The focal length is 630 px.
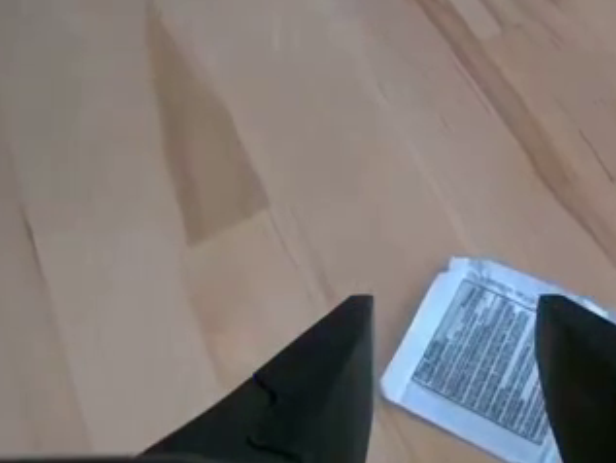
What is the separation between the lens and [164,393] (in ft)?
0.672

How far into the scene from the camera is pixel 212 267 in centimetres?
21.6

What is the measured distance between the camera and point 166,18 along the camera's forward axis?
0.263m

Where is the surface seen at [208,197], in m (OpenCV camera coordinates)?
(-0.033, -0.012, 0.226)

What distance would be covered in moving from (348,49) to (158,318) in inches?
4.57

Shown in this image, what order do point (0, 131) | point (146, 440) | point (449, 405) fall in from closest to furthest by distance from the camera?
1. point (449, 405)
2. point (146, 440)
3. point (0, 131)

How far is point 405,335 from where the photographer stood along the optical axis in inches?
7.47

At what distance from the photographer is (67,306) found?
8.89 inches

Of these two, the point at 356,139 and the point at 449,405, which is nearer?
the point at 449,405

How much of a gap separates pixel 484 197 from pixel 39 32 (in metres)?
0.199

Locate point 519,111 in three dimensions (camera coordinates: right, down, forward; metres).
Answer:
(0.072, -0.041, 0.205)

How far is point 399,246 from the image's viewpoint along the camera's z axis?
0.659ft

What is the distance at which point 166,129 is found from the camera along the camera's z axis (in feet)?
0.795

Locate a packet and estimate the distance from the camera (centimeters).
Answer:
[484, 368], 17.8 centimeters

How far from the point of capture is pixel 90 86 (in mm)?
259

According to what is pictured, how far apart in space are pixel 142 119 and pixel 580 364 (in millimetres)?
202

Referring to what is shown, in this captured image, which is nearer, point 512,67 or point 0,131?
point 512,67
